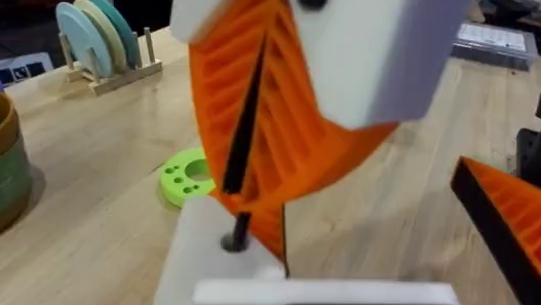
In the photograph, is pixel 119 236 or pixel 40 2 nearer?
pixel 119 236

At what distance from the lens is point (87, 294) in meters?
0.311

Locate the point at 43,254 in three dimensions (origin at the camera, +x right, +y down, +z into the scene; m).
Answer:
(-0.202, 0.090, 0.340)

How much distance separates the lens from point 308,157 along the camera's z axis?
12.1cm

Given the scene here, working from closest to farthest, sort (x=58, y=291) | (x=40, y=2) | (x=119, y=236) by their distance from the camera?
1. (x=58, y=291)
2. (x=119, y=236)
3. (x=40, y=2)

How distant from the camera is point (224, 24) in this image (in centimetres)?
14.2

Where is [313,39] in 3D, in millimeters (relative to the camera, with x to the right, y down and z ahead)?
(12, -31, 103)

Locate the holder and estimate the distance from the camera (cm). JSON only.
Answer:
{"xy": [126, 78], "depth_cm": 60.0}

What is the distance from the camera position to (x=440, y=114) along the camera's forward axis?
57.2cm

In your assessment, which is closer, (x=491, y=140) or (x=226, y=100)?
(x=226, y=100)

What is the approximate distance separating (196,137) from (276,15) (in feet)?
1.271

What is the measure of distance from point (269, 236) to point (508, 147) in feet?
1.584

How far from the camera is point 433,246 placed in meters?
0.363

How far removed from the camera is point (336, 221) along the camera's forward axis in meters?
0.386

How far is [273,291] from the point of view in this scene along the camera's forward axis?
92mm

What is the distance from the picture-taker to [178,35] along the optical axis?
157 mm

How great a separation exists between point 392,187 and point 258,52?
0.340 meters

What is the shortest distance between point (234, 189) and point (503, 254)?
0.102 metres
